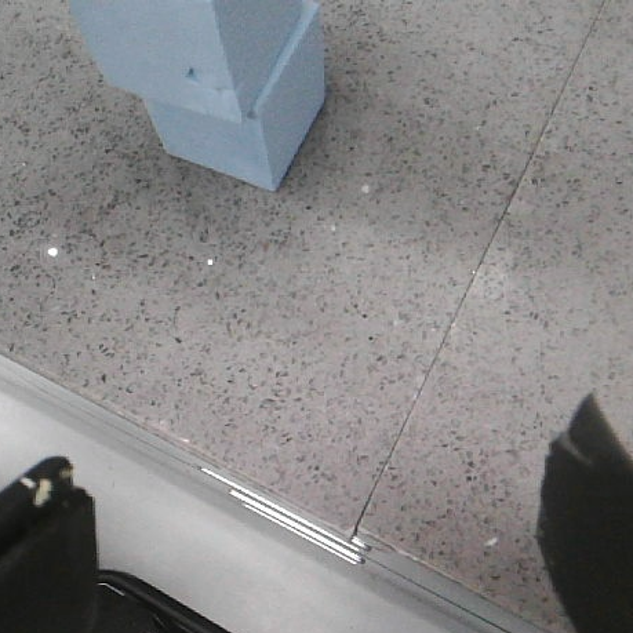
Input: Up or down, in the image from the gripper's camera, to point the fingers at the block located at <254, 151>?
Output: up
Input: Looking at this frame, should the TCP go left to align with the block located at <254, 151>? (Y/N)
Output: Y
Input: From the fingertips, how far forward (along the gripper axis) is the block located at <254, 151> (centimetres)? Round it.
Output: 20 cm
